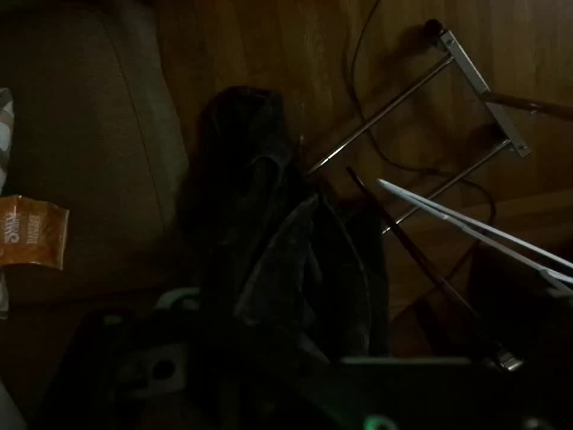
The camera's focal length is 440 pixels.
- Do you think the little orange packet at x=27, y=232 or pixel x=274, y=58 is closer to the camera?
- The little orange packet at x=27, y=232 is nearer the lens.
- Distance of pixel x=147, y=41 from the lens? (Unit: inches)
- Roughly 41.0 inches.
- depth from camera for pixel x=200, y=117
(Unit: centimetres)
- That's 121.6 centimetres.
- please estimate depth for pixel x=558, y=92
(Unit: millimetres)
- About 1182 millimetres.
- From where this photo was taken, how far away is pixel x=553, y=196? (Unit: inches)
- It's 49.1 inches away.
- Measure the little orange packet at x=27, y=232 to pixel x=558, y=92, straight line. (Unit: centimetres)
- Around 130.5 centimetres, point to point.
